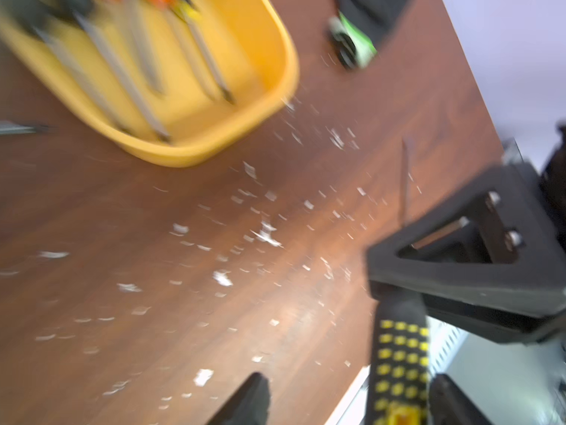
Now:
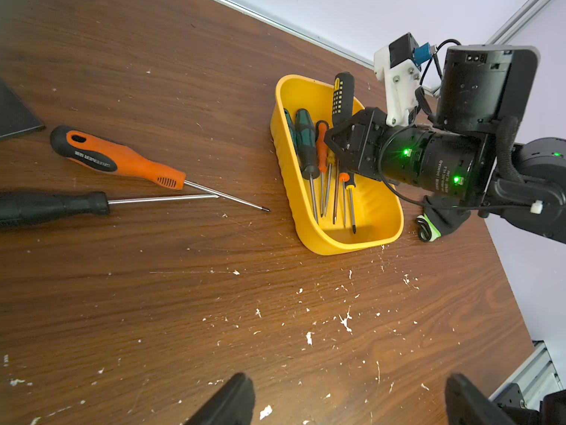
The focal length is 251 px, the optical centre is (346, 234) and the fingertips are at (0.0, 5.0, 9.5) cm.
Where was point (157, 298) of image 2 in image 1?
out of view
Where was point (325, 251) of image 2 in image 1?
[185, 162]
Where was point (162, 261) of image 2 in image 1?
out of view
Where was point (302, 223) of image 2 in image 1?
[110, 140]
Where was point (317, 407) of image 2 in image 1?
[266, 339]
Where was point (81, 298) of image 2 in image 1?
out of view
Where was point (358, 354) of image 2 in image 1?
[297, 265]
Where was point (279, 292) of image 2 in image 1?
[150, 248]
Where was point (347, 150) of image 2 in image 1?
out of view
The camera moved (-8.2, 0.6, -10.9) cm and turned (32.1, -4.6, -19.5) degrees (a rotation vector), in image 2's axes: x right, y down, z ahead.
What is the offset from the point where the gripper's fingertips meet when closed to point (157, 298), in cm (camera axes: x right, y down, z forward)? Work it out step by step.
Same point in image 1: out of view, so can't triangulate
Depth by eye ≈ 24.2 cm
Right of the camera ≈ -18.2 cm
Down from the camera ≈ 5.7 cm
Offset = (right, down, depth) - fingertips = (-18.2, 5.7, 24.2) - (0.0, 5.0, 9.5) = (-18.2, 0.7, 14.7) cm
Between the fingers? no
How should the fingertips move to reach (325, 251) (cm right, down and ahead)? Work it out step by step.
Same point in image 1: (185, 162)
Lens distortion: small
Without the rotation = (185, 162) rotated by (-32.1, 4.6, 19.5) degrees = (226, 261)
Shift in x = 226 - 325 = -99 px
Pixels from centre = 226 - 346 = -120 px
Depth = (focal length · move right - pixels from centre · move ahead) / shift = (251 · (-8.2) - (-120) · (-10.9)) / (-99) = (-2058.2 - 1308) / (-99) = -3366.2 / (-99) = 34.0 cm
Right of the camera = (x - centre x) · depth / focal length = (325 - 346) · 34.0 / 251 = -2.8 cm
Down from the camera = (y - centre y) · depth / focal length = (251 - 234) · 34.0 / 251 = 2.3 cm
Offset = (right, down, depth) - fingertips = (-2.8, 2.3, 34.0) - (0.0, 5.0, 9.5) = (-2.8, -2.7, 24.5) cm
Between the fingers? no
